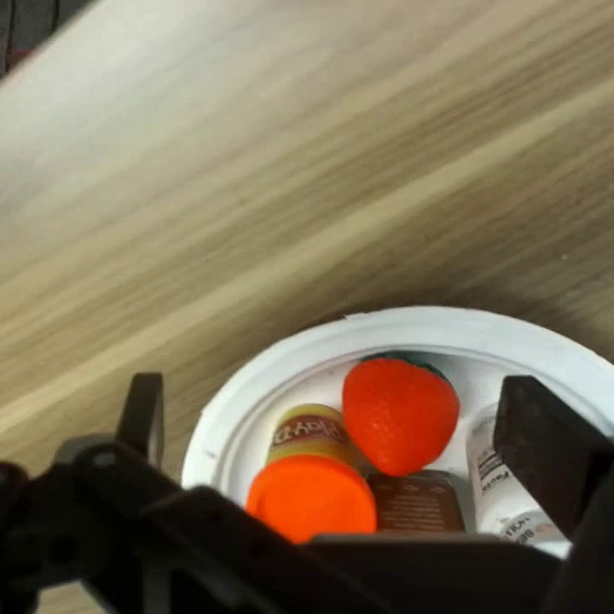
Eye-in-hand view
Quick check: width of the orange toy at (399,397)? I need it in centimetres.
4.4 cm

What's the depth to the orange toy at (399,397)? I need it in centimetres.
24.1 cm

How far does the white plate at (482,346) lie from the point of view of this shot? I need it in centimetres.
24.2 cm

